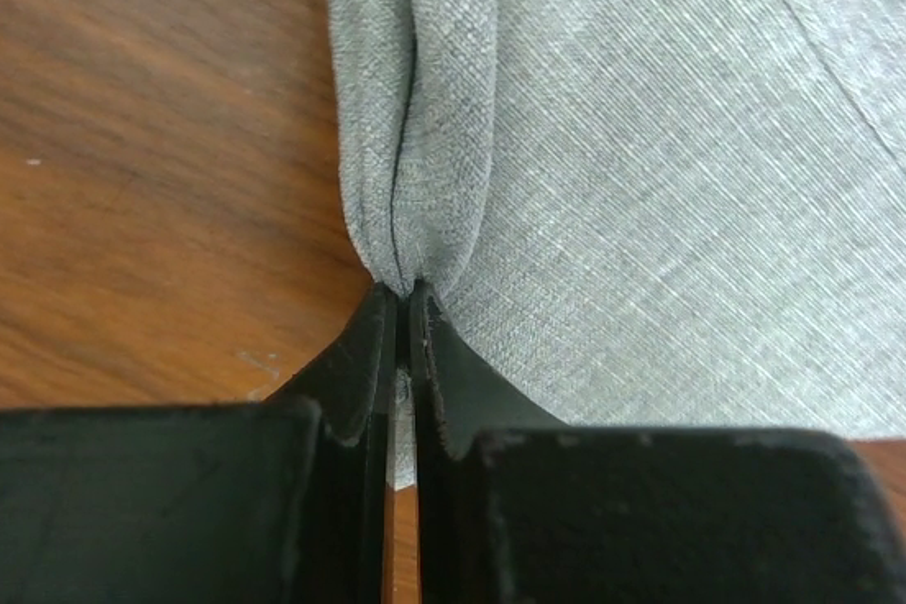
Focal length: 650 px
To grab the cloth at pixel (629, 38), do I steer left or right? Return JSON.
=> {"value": "right"}
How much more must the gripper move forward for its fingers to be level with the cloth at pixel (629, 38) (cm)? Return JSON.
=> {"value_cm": 3.7}
